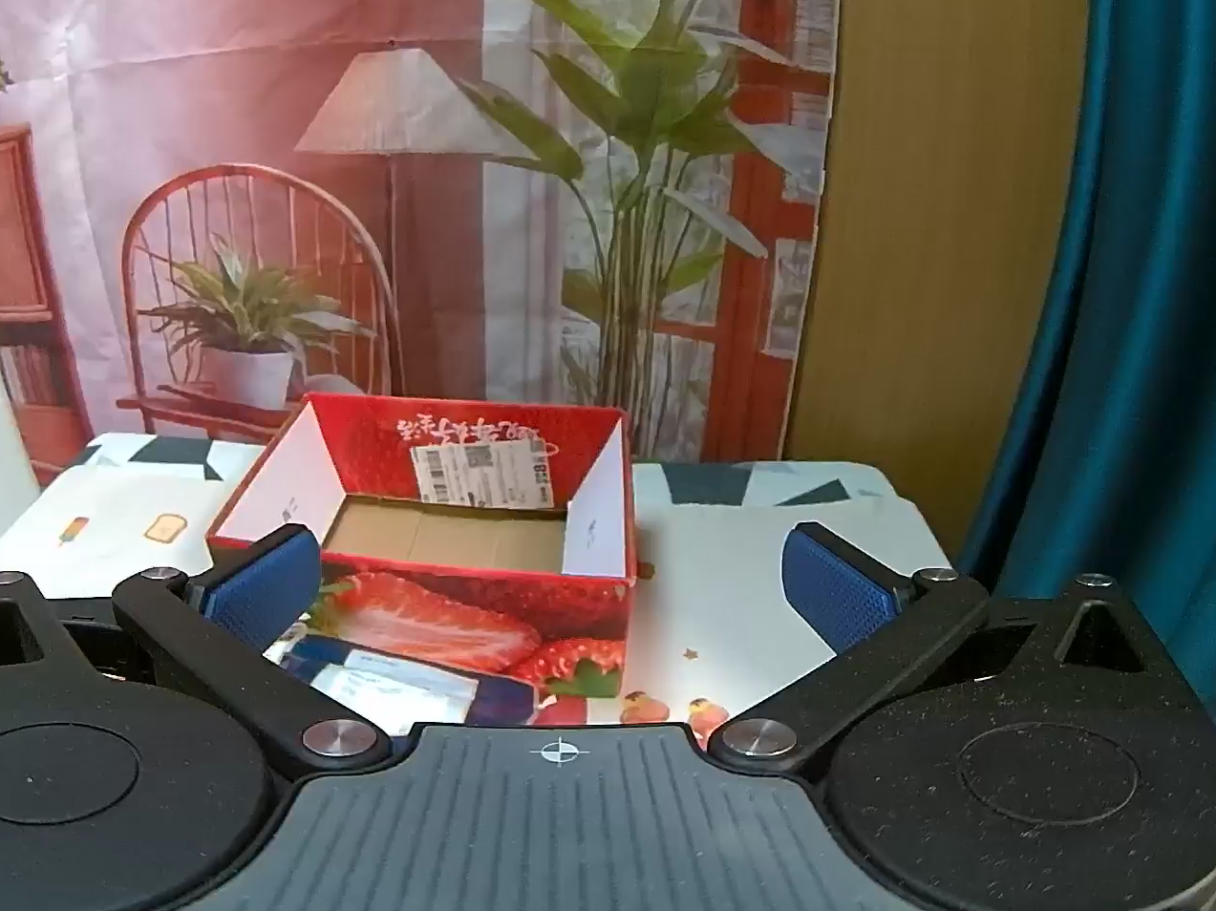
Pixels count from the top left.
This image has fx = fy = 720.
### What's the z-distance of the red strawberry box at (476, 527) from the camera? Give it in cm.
Roughly 68.0 cm.

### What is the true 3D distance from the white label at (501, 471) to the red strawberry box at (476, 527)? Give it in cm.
Somewhere around 6.3 cm.

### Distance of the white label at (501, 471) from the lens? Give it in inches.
The white label at (501, 471) sits about 26.5 in away.

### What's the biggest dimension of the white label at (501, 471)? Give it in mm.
Approximately 129 mm.

